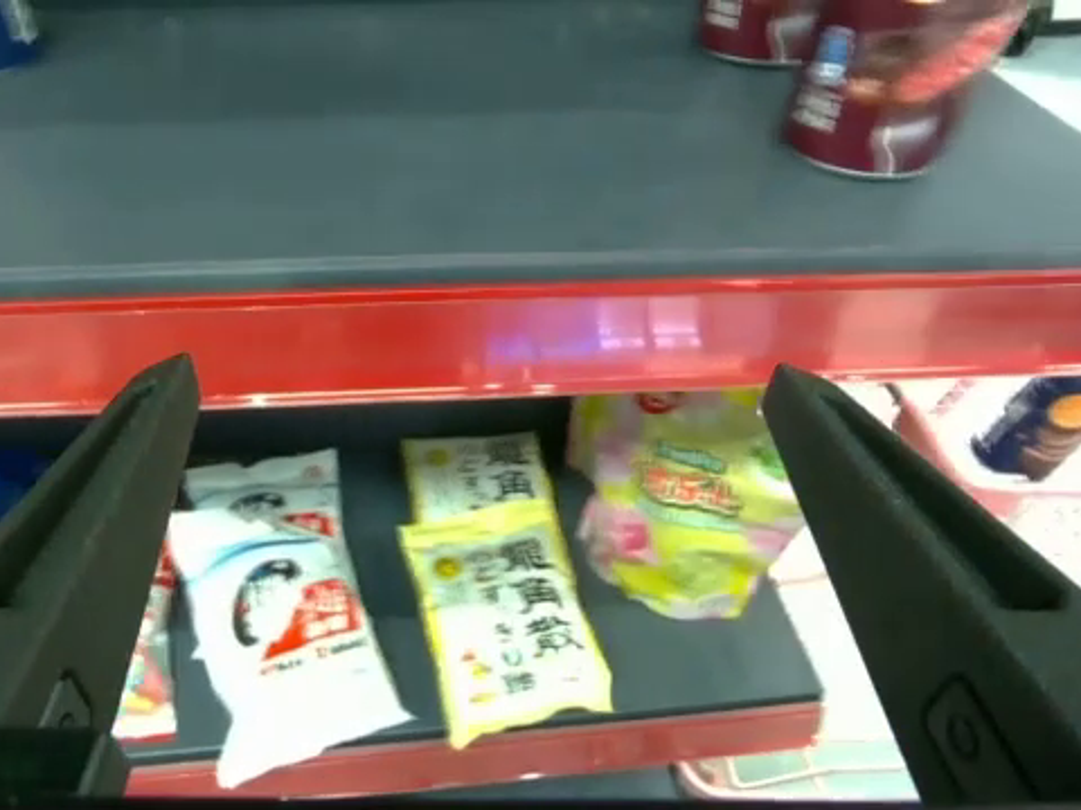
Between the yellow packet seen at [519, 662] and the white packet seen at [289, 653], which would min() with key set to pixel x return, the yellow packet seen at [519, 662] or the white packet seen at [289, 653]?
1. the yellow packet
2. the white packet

2

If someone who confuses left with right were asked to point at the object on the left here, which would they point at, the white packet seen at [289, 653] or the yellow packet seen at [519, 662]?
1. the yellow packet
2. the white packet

1

